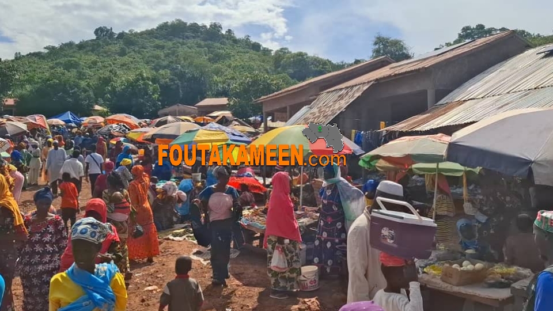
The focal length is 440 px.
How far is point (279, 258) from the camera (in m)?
5.777
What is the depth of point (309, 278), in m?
6.023
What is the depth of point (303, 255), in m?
6.730
